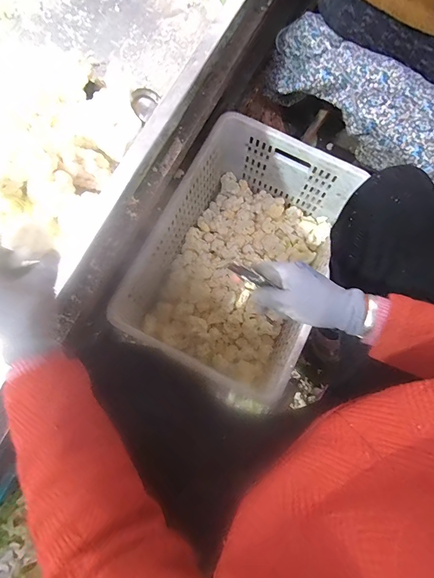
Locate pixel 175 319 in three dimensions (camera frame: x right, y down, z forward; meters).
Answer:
(-0.099, 0.074, 0.816)

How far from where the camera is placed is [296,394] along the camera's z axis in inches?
33.06

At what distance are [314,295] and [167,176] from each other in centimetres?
32.7

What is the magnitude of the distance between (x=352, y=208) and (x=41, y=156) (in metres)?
0.431

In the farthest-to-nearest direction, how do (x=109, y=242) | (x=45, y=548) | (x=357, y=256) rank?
(x=109, y=242) → (x=357, y=256) → (x=45, y=548)

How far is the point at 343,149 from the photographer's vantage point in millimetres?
1007

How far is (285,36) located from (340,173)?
294 millimetres

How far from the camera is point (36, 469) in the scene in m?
0.287

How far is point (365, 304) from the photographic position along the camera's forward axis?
37.4 centimetres

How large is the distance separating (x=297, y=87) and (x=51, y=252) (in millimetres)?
565

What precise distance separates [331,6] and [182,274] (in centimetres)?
60.2

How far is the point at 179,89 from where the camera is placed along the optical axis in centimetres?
51.5

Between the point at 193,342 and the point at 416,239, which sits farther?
the point at 193,342

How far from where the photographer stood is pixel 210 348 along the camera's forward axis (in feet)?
2.613

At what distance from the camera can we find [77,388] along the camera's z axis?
1.097 feet

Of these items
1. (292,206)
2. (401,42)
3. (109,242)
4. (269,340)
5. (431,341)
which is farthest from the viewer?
(292,206)

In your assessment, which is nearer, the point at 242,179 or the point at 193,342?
the point at 193,342

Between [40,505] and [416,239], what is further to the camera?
[416,239]

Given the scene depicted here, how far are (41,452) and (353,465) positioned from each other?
25.1 cm

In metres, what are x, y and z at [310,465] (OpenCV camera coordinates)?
(0.066, 0.124, 0.238)

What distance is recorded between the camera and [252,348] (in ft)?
2.560

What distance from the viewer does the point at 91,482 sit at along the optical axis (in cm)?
29.4

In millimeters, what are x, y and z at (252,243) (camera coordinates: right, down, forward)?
(92, -118, 871)
